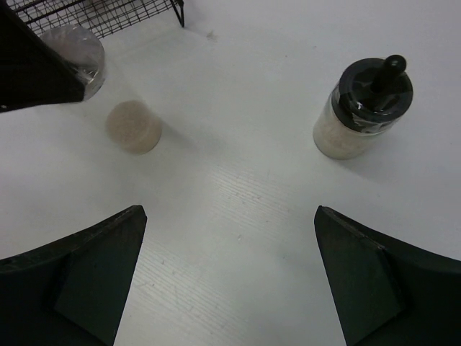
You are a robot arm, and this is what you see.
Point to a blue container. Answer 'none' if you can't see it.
none

